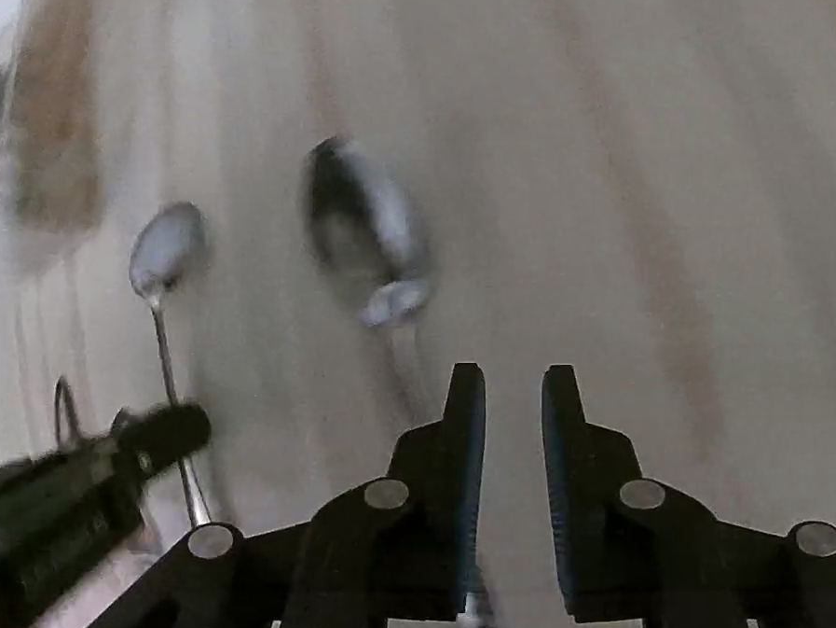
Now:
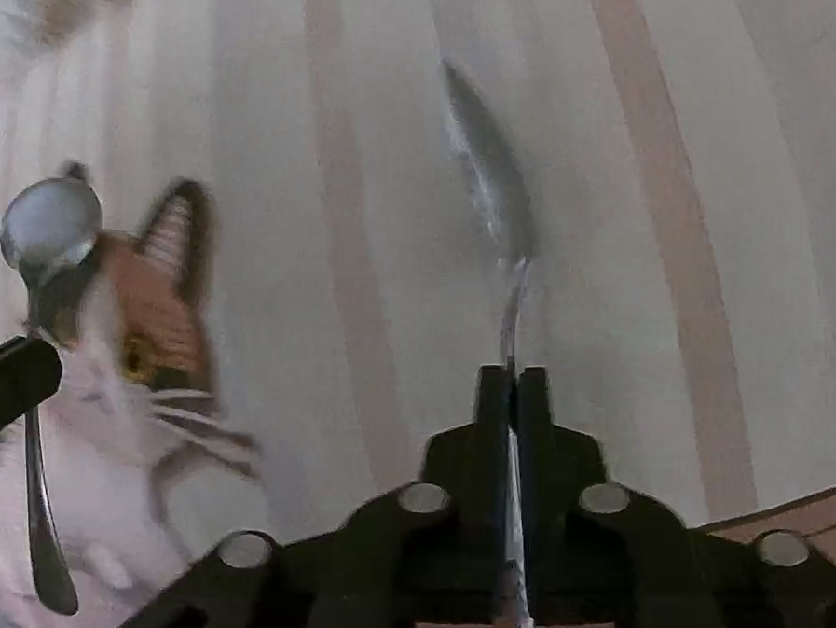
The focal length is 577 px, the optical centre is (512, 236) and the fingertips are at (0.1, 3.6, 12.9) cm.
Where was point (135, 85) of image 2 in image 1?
[87, 318]
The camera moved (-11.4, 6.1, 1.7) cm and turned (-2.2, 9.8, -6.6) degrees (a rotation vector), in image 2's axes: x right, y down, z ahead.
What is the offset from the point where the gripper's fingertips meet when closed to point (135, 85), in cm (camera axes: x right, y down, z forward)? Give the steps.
Same point in image 1: (87, 318)
Lens distortion: too large to triangulate
Estimated depth ≈ 16.8 cm
Right of the camera ≈ -13.4 cm
Down from the camera ≈ -5.4 cm
Offset = (right, down, depth) − fingertips = (-13.4, -5.4, 16.8) − (0.1, 3.6, 12.9) = (-13.5, -9.0, 3.9) cm
Between the fingers? no
